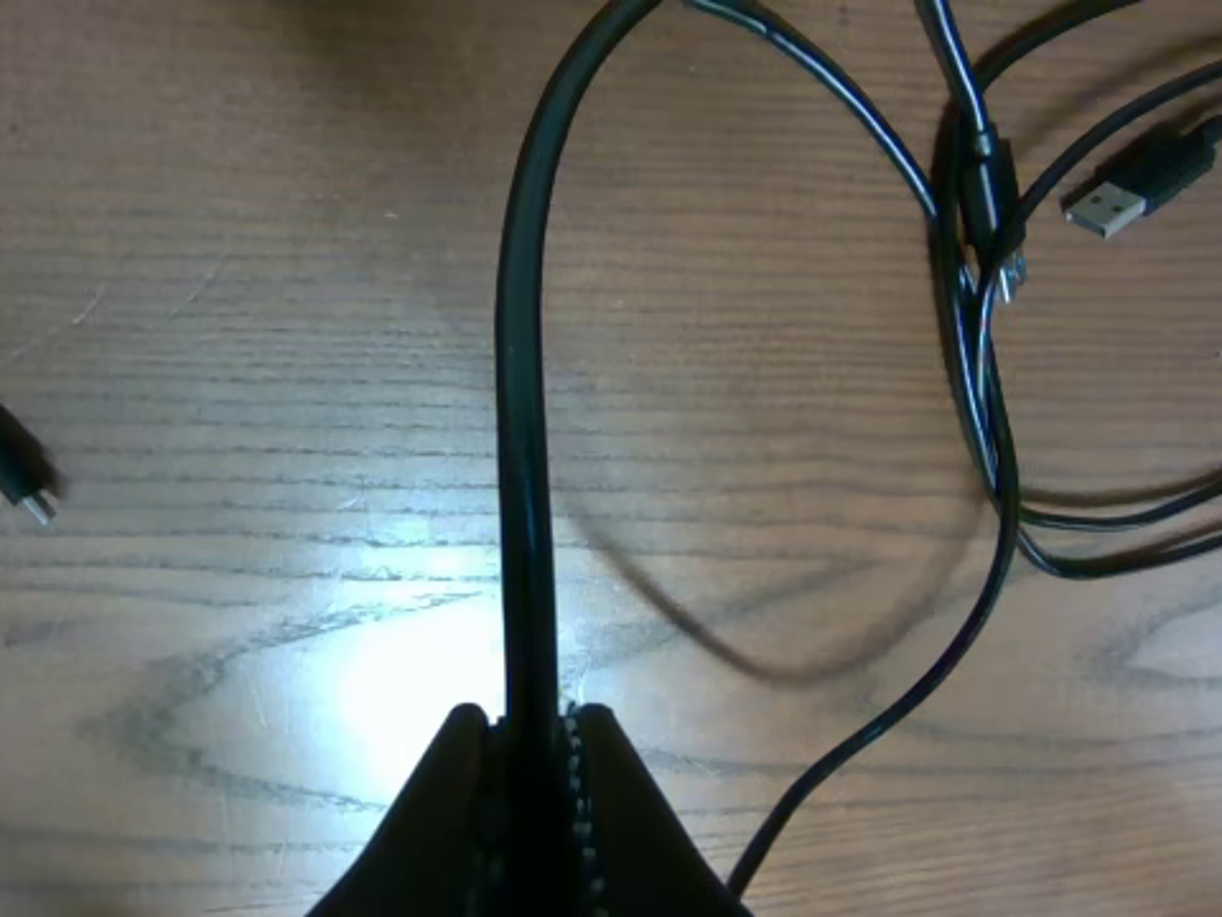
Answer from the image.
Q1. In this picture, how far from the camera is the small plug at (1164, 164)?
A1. 0.213 metres

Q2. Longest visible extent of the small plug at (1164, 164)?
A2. 0.039 metres

